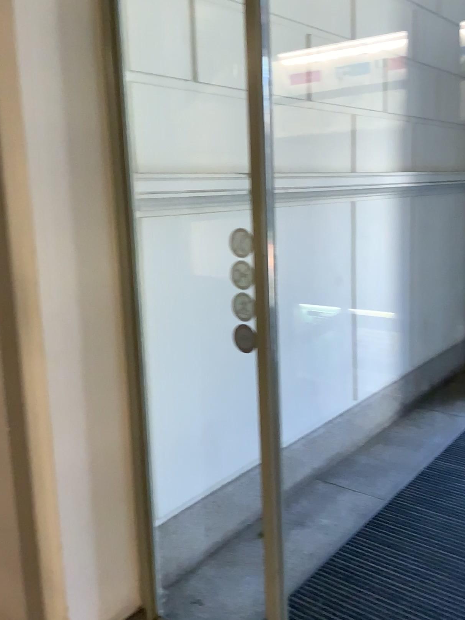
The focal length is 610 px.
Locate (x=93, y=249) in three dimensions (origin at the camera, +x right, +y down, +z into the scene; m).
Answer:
(-0.51, -0.22, 2.22)

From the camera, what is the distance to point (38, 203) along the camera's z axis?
6.78ft

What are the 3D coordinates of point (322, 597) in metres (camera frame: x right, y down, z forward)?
(0.39, 1.24, 2.69)

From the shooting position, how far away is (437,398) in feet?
16.2

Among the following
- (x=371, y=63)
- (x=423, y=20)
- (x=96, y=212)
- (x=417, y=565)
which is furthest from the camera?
(x=423, y=20)

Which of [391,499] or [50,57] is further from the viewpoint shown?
[391,499]

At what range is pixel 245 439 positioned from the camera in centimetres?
328

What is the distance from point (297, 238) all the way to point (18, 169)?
1799 millimetres

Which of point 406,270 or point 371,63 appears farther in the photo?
point 406,270

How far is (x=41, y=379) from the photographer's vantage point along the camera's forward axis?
7.10ft

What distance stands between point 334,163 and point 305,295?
851 millimetres

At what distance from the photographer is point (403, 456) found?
3968mm

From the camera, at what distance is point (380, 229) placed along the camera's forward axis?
13.9 ft

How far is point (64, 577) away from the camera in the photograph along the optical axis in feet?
7.50

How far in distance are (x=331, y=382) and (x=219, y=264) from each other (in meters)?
1.38

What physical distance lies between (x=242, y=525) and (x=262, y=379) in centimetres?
158

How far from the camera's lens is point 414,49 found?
432 cm

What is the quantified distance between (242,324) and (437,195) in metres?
3.32

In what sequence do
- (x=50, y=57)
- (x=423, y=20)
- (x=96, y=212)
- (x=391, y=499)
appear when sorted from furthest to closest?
(x=423, y=20), (x=391, y=499), (x=96, y=212), (x=50, y=57)

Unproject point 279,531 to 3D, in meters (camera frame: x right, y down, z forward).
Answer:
(0.15, 0.71, 2.00)

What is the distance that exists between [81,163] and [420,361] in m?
3.52

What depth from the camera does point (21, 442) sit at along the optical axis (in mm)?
2263
